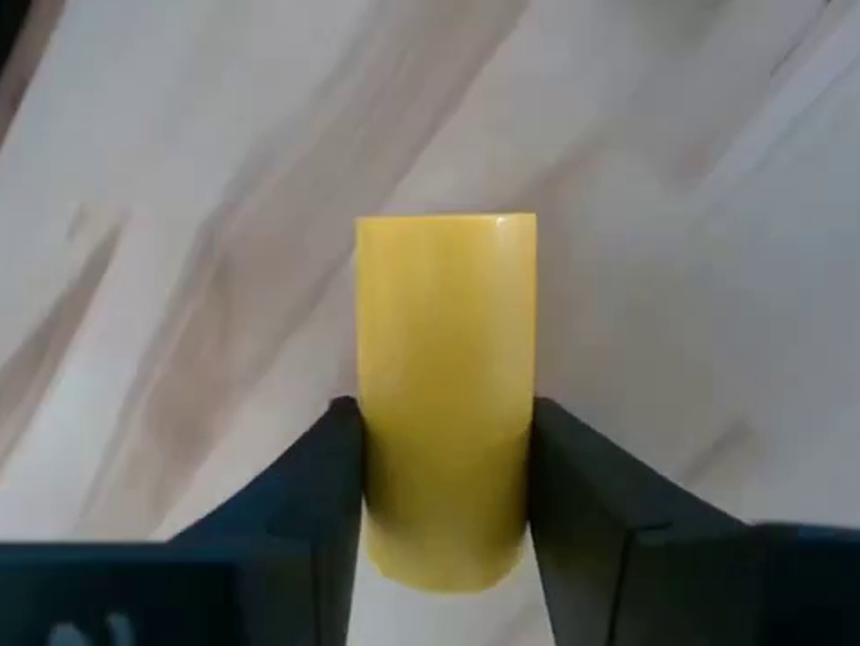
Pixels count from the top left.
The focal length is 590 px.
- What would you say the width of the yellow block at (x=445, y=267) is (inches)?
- 1.1in
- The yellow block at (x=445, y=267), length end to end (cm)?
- 6.0cm
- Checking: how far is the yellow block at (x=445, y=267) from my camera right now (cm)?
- 8.6cm
